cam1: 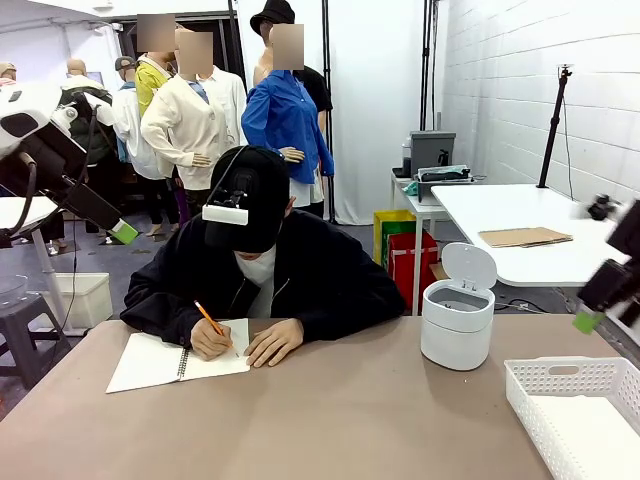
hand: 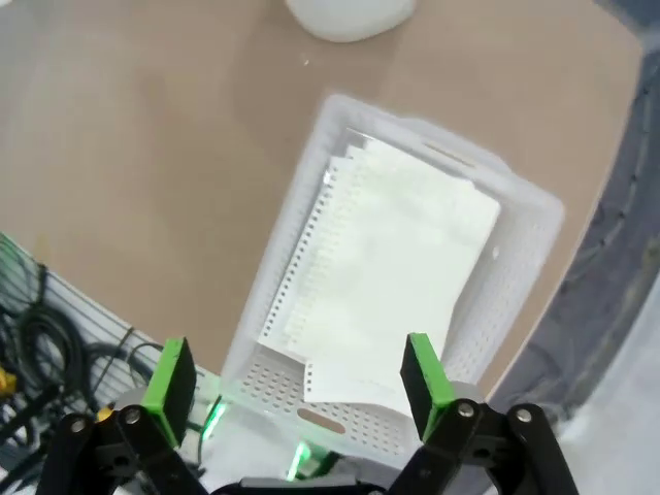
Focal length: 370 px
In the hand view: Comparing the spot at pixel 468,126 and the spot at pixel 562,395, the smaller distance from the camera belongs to the spot at pixel 468,126.
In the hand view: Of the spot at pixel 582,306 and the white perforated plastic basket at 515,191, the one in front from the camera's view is the white perforated plastic basket at 515,191.
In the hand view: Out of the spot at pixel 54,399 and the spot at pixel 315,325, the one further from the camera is the spot at pixel 54,399.
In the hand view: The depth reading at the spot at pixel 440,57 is 31.9 cm.
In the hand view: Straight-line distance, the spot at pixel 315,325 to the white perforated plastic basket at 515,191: 23.2 cm.
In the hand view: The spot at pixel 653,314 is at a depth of 104.8 cm.
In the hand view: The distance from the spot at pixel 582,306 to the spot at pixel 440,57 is 125.2 cm.
